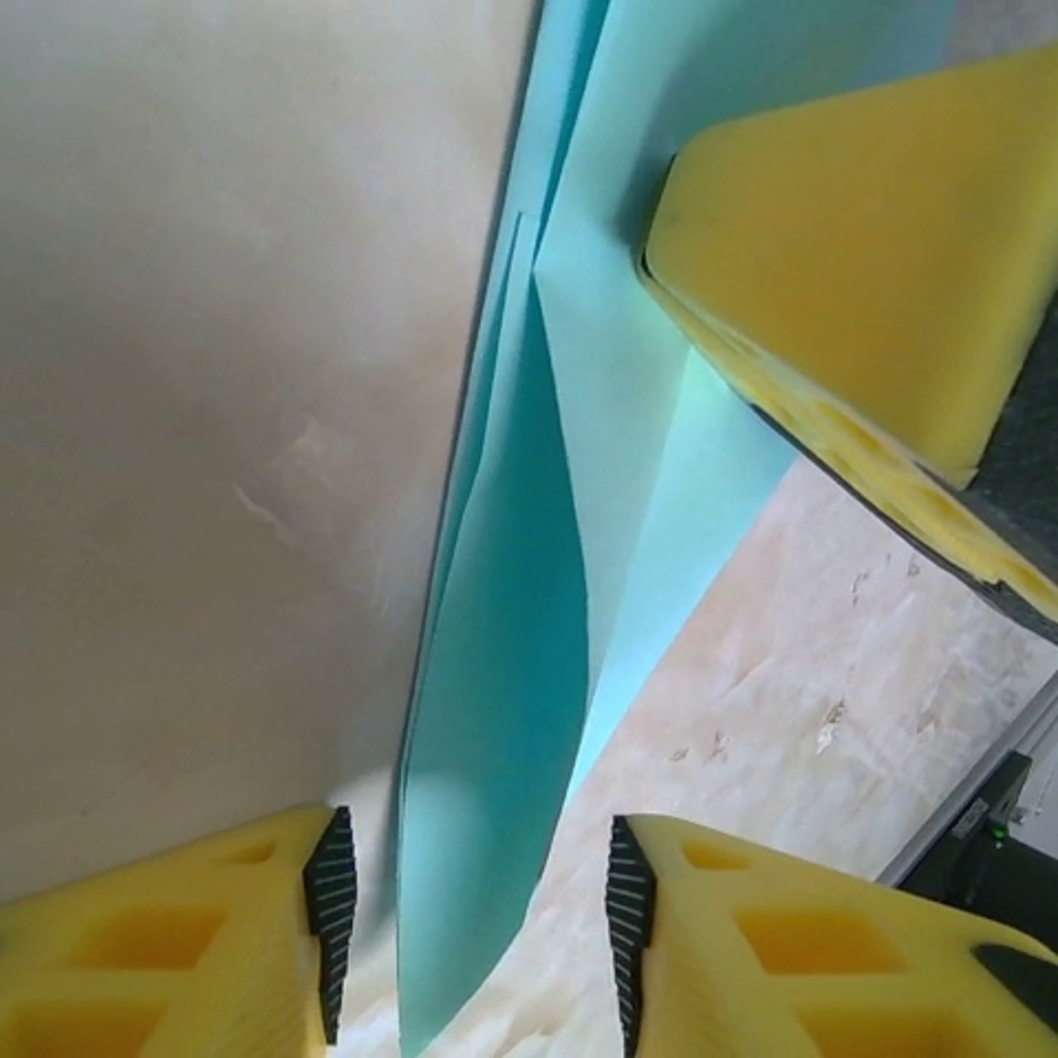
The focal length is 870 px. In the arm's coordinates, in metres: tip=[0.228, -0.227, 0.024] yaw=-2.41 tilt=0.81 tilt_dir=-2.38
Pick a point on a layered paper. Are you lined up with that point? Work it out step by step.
Layered paper: pixel (512, 728)
Spot straight below the gripper: (420, 808)
Gap right in the image ~ 0.014 m
Gap up in the image ~ 0.005 m
Image right, in the arm's axes = (cos(yaw), sin(yaw)) = (cos(-2.41), sin(-2.41)) = (-0.744, -0.668)
Image up, in the arm's axes = (-sin(yaw), cos(yaw)) = (0.668, -0.744)
Move = gap right * image right + gap up * image up = 0.014 * (-0.744, -0.668) + 0.005 * (0.668, -0.744) = (-0.007, -0.013) m
New position = tip + move = (0.228, -0.227) + (-0.007, -0.013) = (0.221, -0.240) m
Length of the move = sqrt((-0.007)**2 + (-0.013)**2) = 0.015 m
Lined up (within 0.02 m)? 0.015 < 0.02, so yes
